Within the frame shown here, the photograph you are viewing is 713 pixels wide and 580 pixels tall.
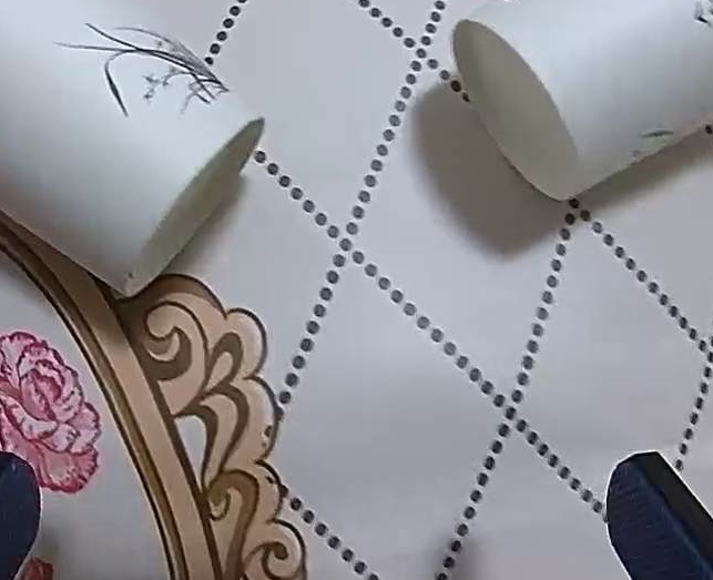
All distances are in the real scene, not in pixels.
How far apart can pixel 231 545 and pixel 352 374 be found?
0.06m

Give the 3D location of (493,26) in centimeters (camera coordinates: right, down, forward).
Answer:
(3.2, -6.0, 14.6)

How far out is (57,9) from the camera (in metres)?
0.13

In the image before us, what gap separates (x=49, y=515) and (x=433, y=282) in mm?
124

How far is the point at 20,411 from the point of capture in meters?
0.17

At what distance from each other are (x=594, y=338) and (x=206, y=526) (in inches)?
4.66

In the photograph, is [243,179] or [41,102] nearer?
[41,102]

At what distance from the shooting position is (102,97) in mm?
128

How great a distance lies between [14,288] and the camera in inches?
6.94

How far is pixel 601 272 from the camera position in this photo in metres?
0.19

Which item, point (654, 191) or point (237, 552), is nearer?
point (237, 552)

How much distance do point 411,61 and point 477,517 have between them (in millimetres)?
131

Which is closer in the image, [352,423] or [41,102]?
[41,102]

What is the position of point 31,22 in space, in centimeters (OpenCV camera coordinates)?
(-6.8, -5.6, 12.4)

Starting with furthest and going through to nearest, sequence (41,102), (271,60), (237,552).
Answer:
(271,60)
(237,552)
(41,102)

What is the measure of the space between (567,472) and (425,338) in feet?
0.18

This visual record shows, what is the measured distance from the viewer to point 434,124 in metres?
0.19

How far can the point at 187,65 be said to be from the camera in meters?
0.14

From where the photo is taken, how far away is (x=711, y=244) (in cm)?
19.4

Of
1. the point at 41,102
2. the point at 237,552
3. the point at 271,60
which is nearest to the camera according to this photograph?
the point at 41,102

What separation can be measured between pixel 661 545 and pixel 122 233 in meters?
0.12

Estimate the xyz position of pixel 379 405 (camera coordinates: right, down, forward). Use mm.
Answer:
(6, 30, 179)

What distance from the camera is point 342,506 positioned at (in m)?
0.17
